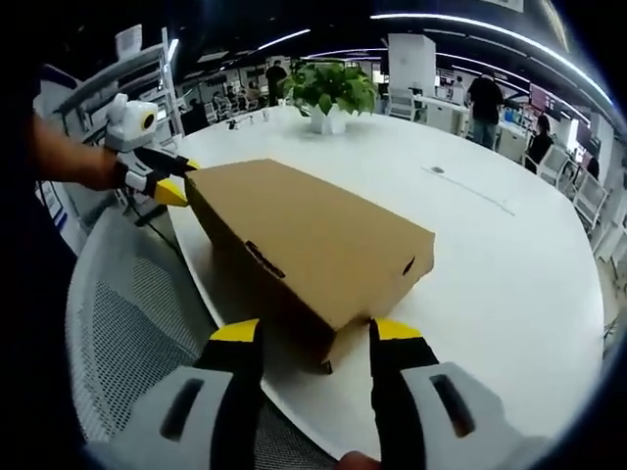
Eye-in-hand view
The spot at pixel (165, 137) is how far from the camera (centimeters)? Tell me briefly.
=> Seen from the camera, the spot at pixel (165, 137) lies at a depth of 159.6 centimeters.
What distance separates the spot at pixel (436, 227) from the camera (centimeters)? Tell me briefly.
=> The camera is separated from the spot at pixel (436, 227) by 32.0 centimeters.
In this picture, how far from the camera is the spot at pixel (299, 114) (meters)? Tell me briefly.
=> The spot at pixel (299, 114) is at a depth of 1.176 meters.
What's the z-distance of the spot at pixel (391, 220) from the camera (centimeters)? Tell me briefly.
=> Looking through the camera, the spot at pixel (391, 220) is about 18.3 centimeters away.
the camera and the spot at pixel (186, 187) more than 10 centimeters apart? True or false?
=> True.
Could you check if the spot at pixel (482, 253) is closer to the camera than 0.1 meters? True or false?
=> False.
